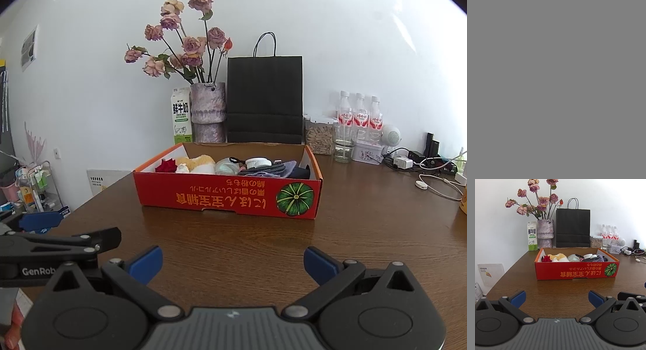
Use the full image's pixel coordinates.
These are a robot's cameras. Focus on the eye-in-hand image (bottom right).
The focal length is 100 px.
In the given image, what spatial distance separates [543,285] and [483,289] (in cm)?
130.1

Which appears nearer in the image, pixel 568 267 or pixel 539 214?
pixel 568 267

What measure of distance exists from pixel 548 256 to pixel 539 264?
8.7cm

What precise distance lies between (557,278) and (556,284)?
0.086 feet

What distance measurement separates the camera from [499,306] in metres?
0.077

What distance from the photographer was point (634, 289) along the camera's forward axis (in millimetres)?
283

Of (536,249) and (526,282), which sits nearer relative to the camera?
(526,282)

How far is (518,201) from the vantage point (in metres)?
0.679

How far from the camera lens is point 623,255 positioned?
67.3 centimetres

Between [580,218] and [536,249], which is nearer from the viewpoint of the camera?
[580,218]

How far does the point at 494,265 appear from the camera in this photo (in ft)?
3.000

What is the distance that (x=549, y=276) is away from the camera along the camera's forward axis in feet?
1.137

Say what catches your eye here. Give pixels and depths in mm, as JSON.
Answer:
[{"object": "milk carton", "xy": [532, 238], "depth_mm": 724}, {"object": "red cardboard box", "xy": [576, 271], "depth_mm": 342}, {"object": "black paper bag", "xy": [572, 228], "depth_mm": 687}, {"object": "yellow plush", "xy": [558, 256], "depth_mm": 436}, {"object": "red flower", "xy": [546, 258], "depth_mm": 387}, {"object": "pale pouch", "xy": [573, 258], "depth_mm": 414}]

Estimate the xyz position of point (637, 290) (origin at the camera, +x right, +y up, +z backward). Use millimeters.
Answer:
(292, -94, -274)

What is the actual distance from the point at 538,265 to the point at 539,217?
20.36 inches

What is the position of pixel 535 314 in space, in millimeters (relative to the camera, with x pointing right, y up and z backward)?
(-59, -120, -211)

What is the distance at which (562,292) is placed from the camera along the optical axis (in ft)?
0.961

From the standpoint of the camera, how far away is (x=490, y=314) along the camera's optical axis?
0.168 feet
